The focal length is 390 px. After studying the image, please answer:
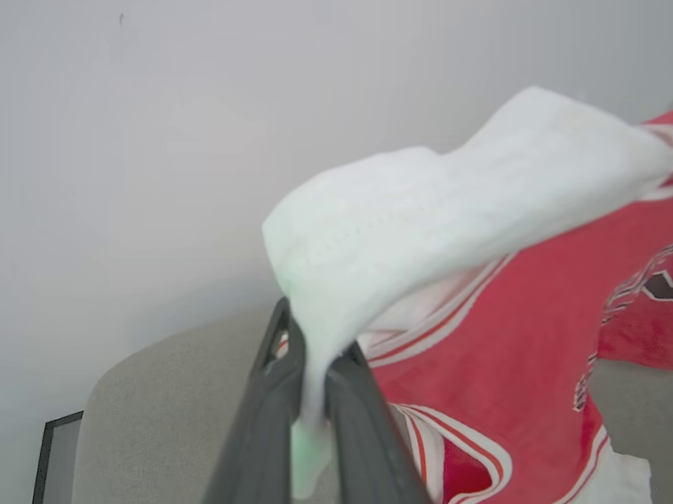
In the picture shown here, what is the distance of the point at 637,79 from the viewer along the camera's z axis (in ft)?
1.738

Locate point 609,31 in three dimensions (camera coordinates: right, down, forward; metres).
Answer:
(0.332, -0.268, 0.474)

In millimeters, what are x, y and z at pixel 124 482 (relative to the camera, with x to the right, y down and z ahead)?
(-226, 248, 397)

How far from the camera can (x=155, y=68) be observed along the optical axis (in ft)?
1.300

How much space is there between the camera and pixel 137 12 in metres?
0.353

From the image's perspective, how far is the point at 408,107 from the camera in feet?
1.628

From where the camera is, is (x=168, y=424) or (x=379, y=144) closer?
(x=168, y=424)

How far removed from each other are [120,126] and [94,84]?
0.175 ft

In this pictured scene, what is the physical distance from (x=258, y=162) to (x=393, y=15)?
0.770 ft

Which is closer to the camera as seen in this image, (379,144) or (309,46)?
(309,46)

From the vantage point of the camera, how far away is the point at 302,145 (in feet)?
1.661

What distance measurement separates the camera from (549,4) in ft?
1.429

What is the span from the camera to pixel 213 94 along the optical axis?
0.433m

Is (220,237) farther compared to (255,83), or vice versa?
(220,237)

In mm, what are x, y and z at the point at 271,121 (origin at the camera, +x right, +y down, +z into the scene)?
(-81, -162, 472)

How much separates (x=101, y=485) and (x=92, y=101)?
42.3 centimetres

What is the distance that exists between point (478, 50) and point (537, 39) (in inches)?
2.88

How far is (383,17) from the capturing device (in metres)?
0.410

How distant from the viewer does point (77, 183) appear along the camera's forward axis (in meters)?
0.477

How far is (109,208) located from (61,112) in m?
0.146

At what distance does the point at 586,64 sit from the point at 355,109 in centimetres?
30.2
